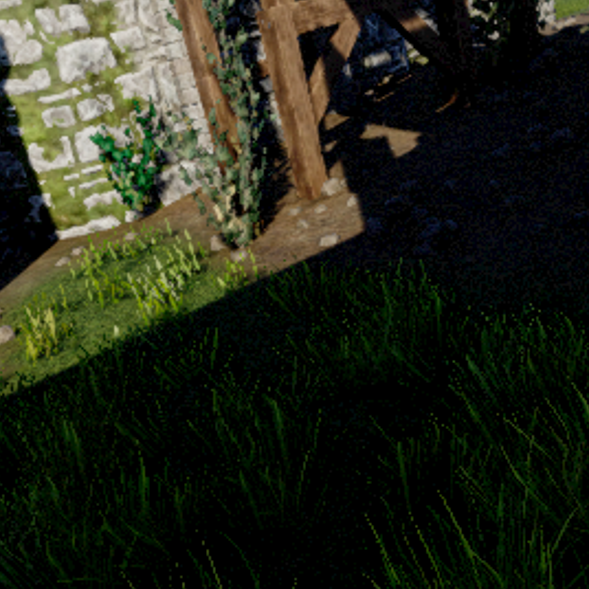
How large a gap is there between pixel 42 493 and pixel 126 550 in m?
0.70

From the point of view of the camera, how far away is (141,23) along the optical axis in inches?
458

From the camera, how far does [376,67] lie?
1458 cm

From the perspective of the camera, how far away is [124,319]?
7406 mm

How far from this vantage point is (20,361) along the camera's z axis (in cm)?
694

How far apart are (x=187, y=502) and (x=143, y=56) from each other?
31.4ft

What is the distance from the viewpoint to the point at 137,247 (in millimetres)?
10281

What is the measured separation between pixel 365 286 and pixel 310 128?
169 inches

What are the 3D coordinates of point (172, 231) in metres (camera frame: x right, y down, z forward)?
(-1.87, -0.93, 10.64)

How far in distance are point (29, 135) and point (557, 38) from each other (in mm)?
8925

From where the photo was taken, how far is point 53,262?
10.6 metres

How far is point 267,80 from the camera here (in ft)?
42.7

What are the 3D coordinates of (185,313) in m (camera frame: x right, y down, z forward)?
(-1.13, 0.20, 7.15)

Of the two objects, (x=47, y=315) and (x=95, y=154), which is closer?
(x=47, y=315)

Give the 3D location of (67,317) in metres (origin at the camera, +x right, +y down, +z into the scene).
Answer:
(-2.62, 0.28, 7.93)

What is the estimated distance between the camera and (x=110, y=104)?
11.5 meters

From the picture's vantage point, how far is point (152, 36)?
38.7 feet

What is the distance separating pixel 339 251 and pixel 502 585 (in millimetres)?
5661

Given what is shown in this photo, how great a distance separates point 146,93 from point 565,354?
30.2ft
